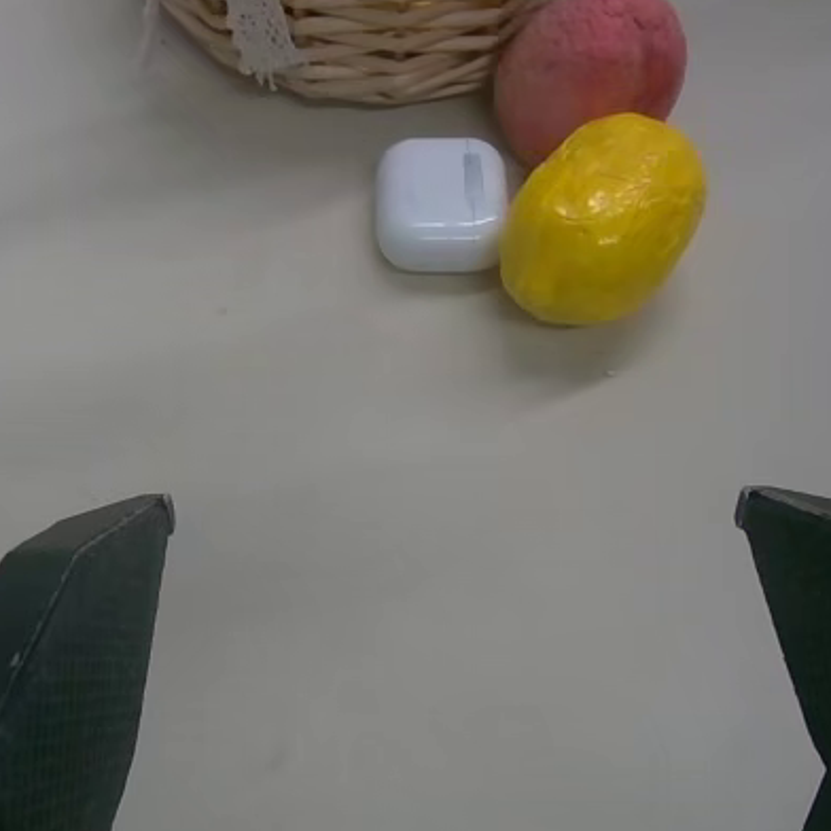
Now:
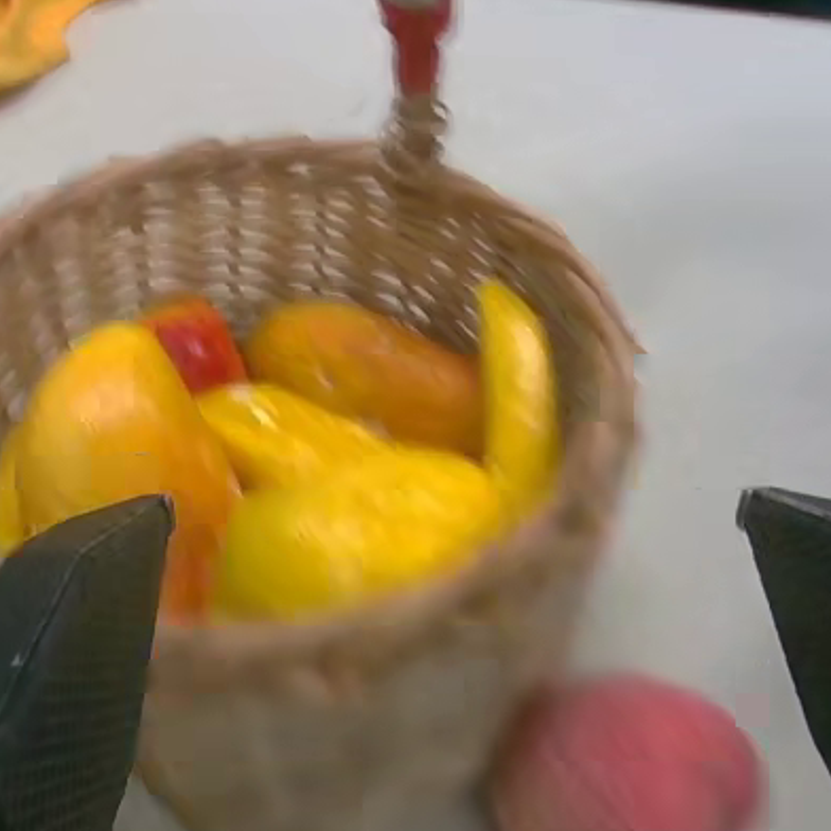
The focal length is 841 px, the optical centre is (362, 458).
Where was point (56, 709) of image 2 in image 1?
on the gripper
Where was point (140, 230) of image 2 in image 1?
out of view
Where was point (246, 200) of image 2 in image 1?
out of view
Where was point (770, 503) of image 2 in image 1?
on the gripper
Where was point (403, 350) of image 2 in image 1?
out of view
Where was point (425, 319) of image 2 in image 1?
out of view
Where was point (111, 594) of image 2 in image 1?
on the gripper
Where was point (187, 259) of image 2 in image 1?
out of view
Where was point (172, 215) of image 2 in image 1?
out of view
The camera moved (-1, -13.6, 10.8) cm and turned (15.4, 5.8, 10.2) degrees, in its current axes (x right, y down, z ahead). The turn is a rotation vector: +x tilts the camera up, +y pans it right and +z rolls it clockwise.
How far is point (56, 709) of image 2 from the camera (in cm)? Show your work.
Match in image 1: it moves with the camera, so can't triangulate
Depth by eye ≈ 6.6 cm
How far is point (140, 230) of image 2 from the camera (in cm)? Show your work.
Match in image 1: out of view, so can't triangulate
Depth by eye ≈ 27.6 cm
